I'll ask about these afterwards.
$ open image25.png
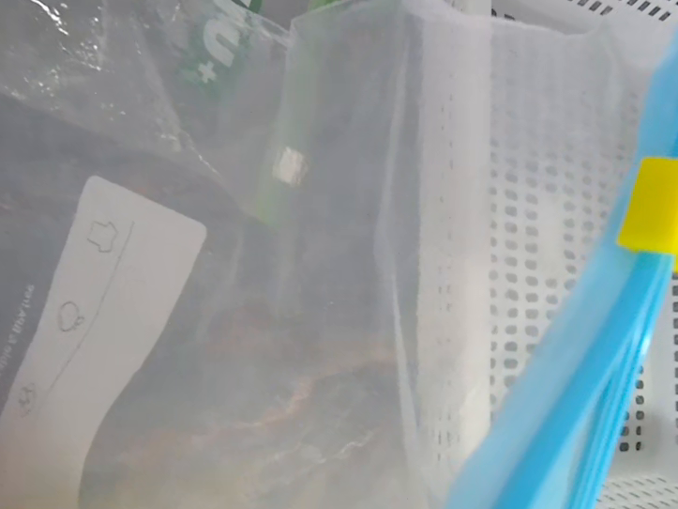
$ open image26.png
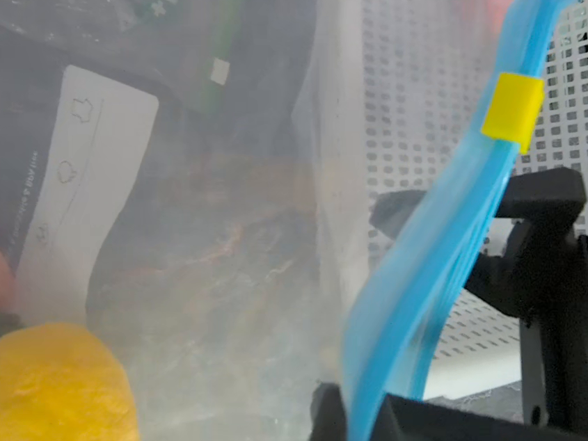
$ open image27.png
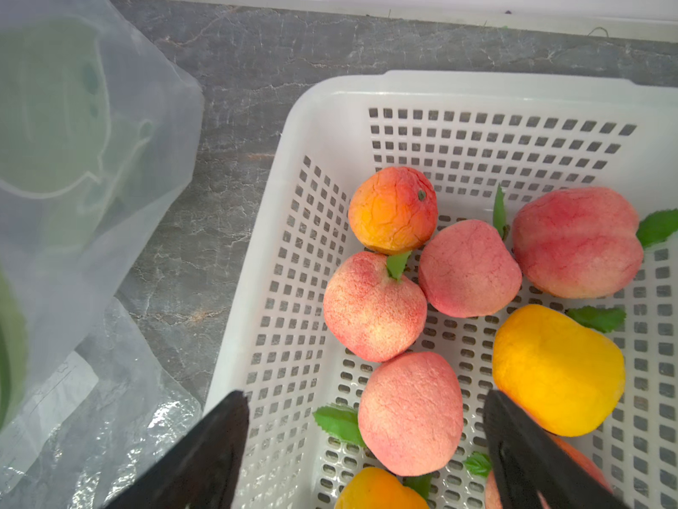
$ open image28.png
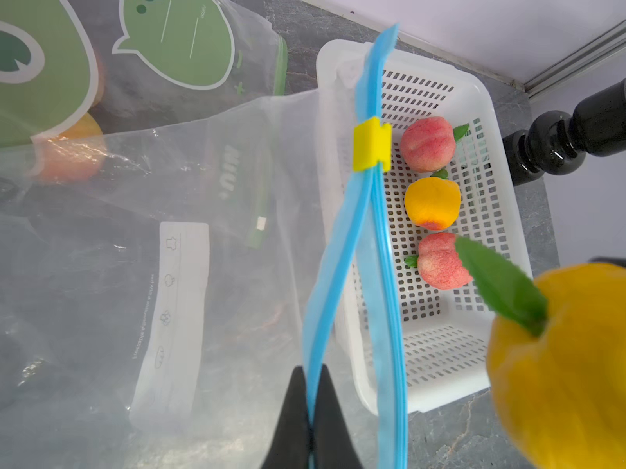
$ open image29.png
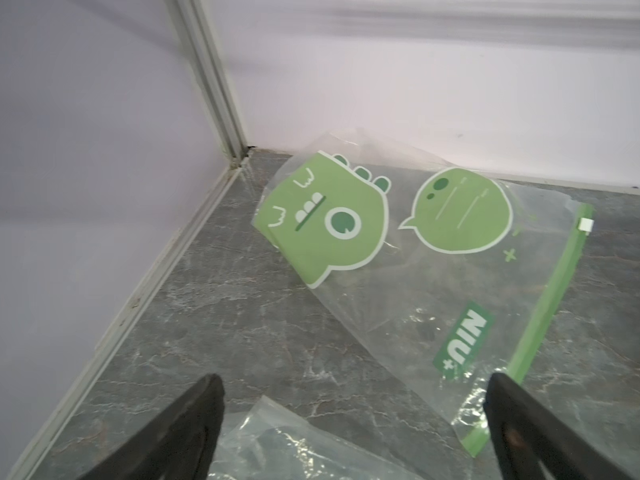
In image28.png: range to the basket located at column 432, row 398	24.5 cm.
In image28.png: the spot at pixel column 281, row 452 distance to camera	6.1 cm.
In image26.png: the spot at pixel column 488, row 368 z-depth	27.5 cm.
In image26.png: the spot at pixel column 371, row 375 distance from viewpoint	8.9 cm.
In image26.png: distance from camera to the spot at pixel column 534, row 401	13.6 cm.
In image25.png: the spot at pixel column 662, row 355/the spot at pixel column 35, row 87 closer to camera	The spot at pixel column 35, row 87.
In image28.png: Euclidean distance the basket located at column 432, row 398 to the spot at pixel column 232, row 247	24.3 cm.
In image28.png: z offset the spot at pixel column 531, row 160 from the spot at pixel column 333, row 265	39.5 cm.
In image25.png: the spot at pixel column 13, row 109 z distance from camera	27.8 cm.
